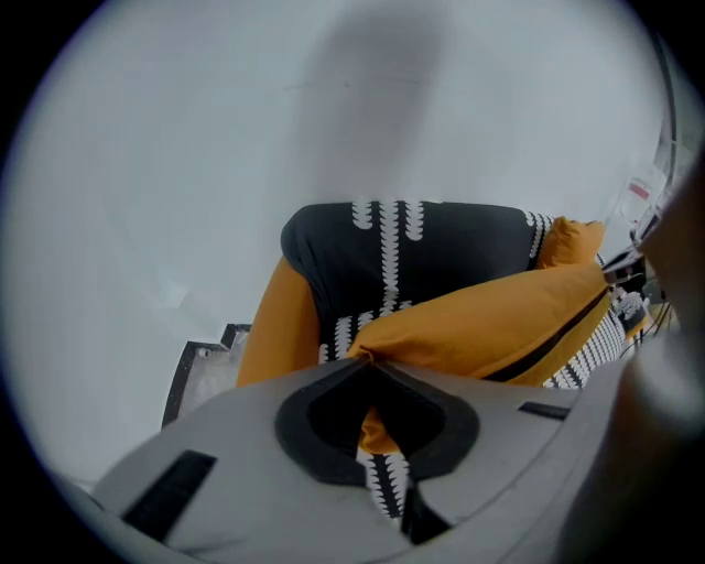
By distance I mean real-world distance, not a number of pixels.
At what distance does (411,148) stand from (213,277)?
73.7 centimetres

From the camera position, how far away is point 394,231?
15.45 inches

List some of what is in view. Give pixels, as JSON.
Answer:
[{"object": "cushion", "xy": [497, 329]}]

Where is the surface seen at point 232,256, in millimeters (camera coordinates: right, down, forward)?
(-402, -70, 449)

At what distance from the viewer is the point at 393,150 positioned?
0.32 meters

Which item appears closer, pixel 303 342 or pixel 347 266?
pixel 303 342

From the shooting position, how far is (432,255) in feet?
1.40

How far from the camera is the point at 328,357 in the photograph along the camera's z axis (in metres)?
0.39

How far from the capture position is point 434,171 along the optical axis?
0.35 meters

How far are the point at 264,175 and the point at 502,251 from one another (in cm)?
72.3

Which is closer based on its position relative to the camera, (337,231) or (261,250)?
(337,231)

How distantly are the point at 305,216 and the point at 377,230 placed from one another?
0.577 feet

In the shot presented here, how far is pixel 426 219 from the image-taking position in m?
0.39

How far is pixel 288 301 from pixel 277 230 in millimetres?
217

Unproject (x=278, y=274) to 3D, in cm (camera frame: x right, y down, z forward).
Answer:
(-19.5, -0.8, 37.3)

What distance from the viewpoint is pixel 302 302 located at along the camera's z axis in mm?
344

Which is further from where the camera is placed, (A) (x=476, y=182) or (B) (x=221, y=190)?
(A) (x=476, y=182)

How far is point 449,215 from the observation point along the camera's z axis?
1.289 ft
